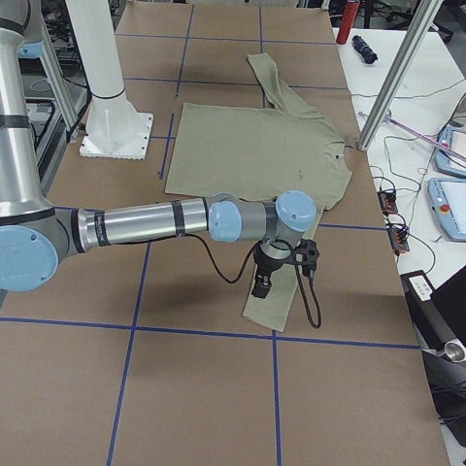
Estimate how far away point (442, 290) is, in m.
0.982
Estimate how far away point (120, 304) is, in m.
1.063
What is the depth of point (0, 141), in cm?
55.8
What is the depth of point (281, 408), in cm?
90.7
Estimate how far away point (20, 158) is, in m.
0.578
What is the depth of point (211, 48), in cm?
188.8
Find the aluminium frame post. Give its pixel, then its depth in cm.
(363, 138), 138.3 cm
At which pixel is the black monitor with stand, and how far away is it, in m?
(464, 329), 0.926 m
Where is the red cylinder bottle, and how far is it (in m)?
(349, 16), 1.979 m
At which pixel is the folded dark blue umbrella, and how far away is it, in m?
(368, 54), 1.970 m
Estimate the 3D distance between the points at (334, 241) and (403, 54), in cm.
61.8
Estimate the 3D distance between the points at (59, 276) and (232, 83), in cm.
118.7
